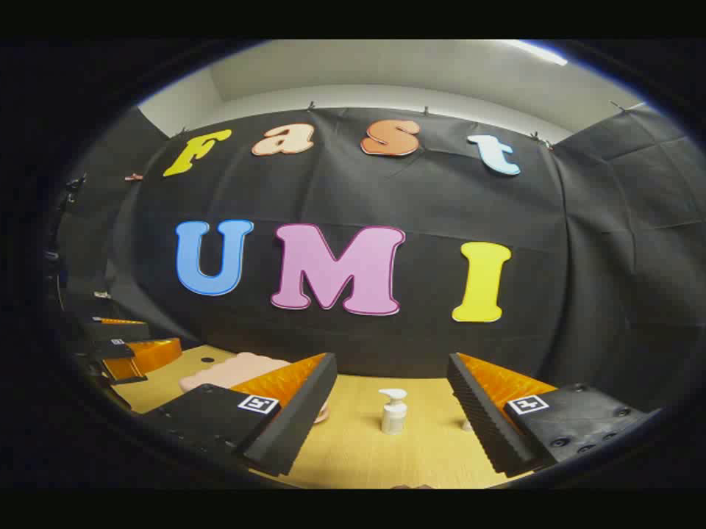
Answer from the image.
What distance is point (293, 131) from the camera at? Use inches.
28.6 in or so.

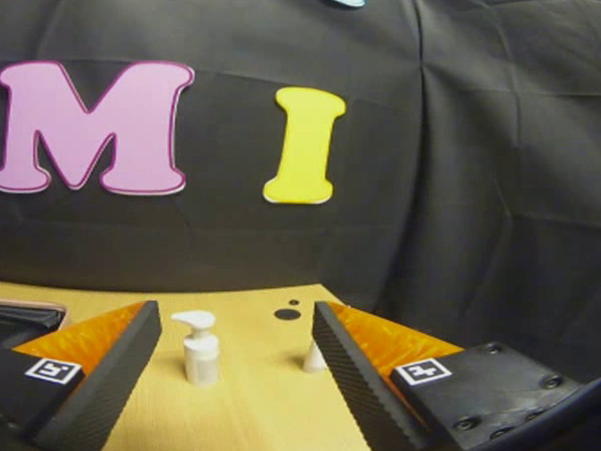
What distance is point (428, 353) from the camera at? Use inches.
3.8 in or so.

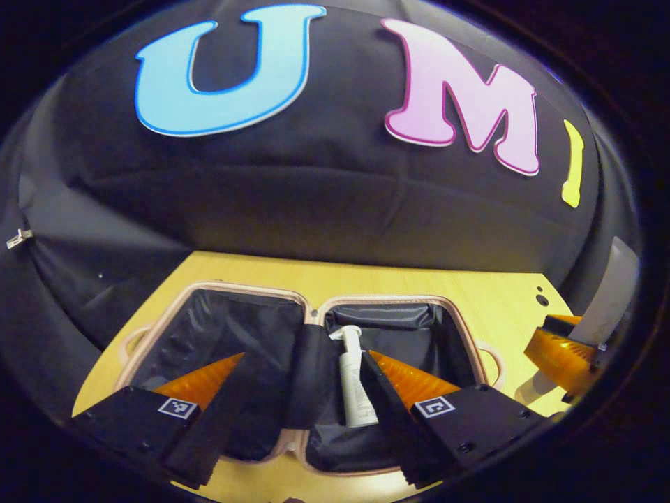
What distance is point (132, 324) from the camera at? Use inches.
11.2 in or so.

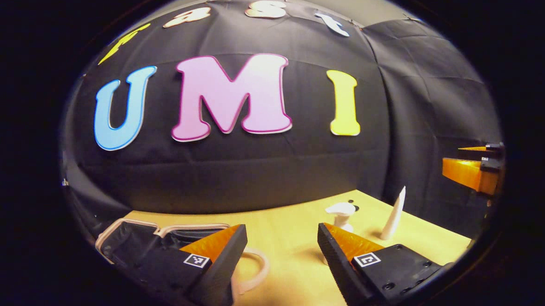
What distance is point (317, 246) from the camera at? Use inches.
11.9 in or so.

